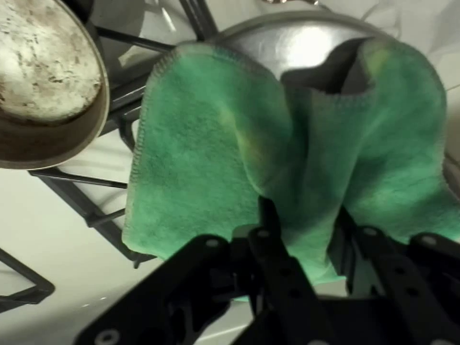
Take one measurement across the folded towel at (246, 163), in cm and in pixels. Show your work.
Actual size ≈ 13.6 cm
Endpoints: (132, 166), (442, 158)
Apparent size = √((442 − 132)² + (166 − 158)²) = 310 px
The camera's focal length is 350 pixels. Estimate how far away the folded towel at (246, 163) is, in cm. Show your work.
Depth = focal length × actual size / apparent size = 350 × 13.6 / 310 = 15.4 cm
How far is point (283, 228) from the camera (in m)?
0.146
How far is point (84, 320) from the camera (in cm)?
64.9
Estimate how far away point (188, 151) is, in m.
0.151
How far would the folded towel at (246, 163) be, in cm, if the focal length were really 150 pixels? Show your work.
Depth = focal length × actual size / apparent size = 150 × 13.6 / 310 = 6.6 cm
